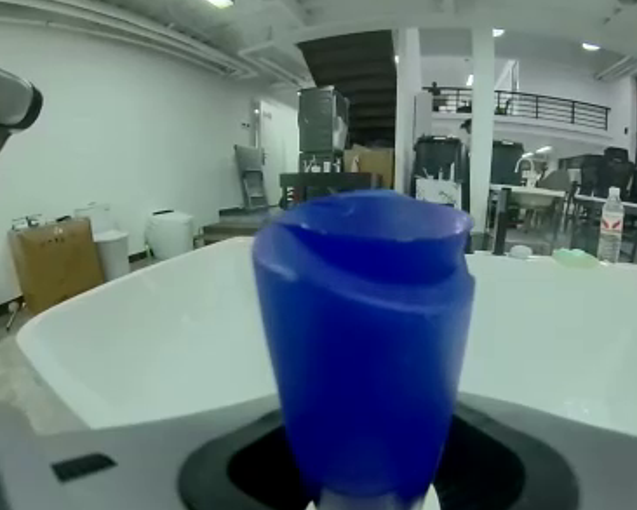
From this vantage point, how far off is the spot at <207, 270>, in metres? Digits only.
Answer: 0.812
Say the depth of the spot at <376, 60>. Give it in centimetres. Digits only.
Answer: 311.5
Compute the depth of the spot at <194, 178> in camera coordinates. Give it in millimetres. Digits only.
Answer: 3787
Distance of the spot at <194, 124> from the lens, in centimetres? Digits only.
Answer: 360.3
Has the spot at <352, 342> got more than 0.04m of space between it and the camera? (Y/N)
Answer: Y
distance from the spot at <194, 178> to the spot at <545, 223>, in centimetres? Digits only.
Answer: 473.1
